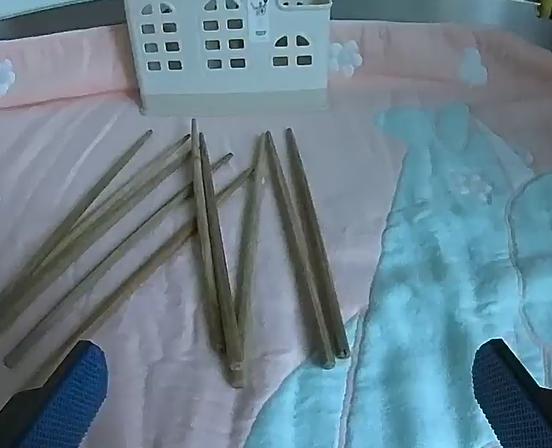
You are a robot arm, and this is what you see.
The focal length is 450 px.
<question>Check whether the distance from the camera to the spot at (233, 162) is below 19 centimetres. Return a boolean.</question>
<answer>false</answer>
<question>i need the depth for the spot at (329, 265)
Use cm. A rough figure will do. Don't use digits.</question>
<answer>twenty-seven centimetres</answer>
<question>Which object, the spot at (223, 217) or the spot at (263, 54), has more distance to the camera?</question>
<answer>the spot at (263, 54)</answer>
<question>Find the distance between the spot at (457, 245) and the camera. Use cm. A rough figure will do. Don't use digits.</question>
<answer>twenty-eight centimetres</answer>
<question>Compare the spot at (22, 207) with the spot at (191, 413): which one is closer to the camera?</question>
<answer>the spot at (191, 413)</answer>
